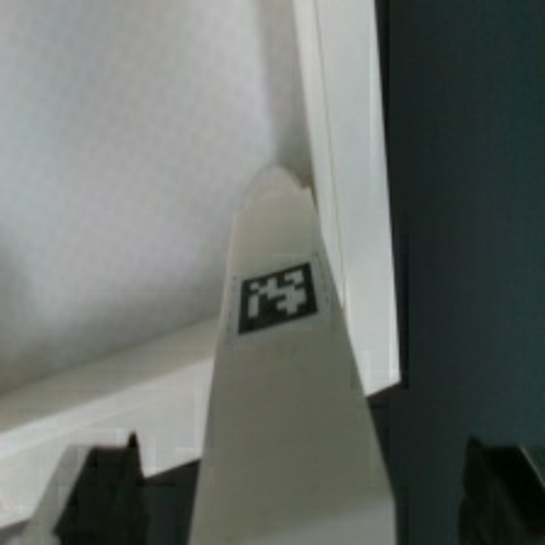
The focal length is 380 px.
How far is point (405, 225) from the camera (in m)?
0.19
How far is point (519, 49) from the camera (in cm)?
17.4
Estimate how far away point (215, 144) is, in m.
0.18
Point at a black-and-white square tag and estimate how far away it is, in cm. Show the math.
Location: (278, 298)
Endpoints: (243, 308), (313, 288)
Apparent span = sqrt((313 - 243)^2 + (308 - 288)^2) = 73 px
Real span ≈ 2.0 cm
Distance = focal length * real span / apparent span = 380 * 2.0 / 73 = 10.4 cm
